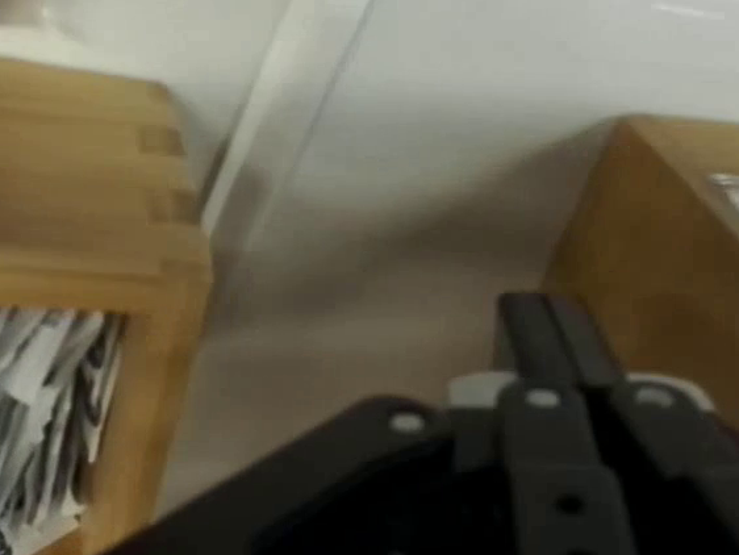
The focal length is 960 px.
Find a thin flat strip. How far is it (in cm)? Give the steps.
Position in the image: (314, 46)
Endpoints: (276, 32), (345, 62)
Size in pixels = √((345 − 276)² + (62 − 32)²) = 75 px
Real size ≈ 1.5 cm
Depth = focal length × real size ÷ size in pixels = 960 × 1.5 ÷ 75 = 19.2 cm
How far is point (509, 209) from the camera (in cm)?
23.2
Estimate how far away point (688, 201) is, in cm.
19.9
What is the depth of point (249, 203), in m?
0.211
